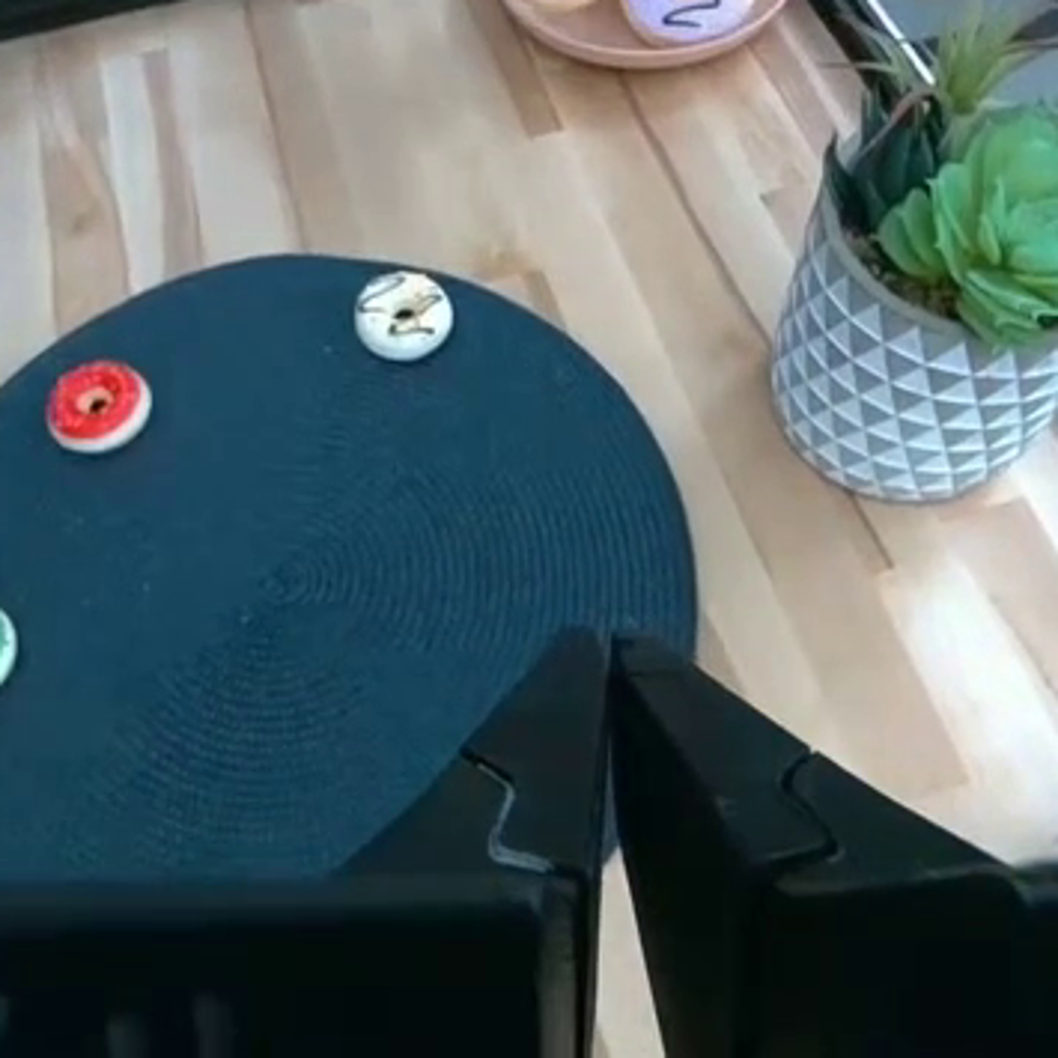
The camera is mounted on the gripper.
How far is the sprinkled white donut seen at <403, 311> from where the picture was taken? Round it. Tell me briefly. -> Approximately 49 centimetres.
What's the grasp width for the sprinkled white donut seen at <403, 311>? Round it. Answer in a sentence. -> It measures about 5 centimetres.
